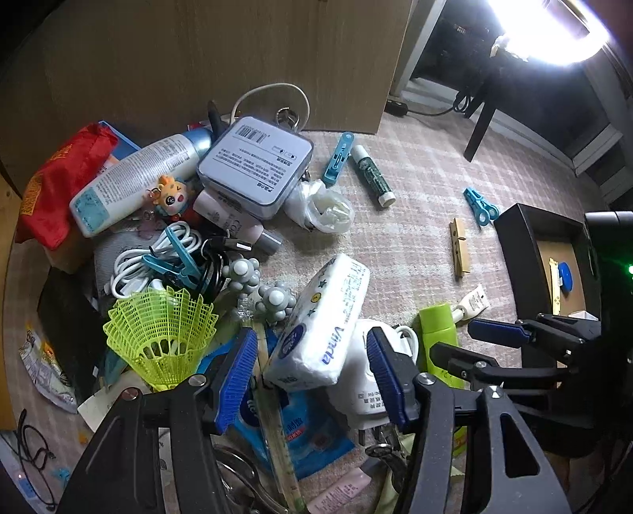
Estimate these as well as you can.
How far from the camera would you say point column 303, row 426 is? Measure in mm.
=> about 150 millimeters
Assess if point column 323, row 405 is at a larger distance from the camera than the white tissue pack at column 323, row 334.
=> yes
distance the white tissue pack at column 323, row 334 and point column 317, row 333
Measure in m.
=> about 0.003 meters
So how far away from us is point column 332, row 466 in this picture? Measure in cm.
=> about 14.7 centimeters
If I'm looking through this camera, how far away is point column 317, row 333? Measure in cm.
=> about 11.1 centimeters
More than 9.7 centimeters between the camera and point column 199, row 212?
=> yes
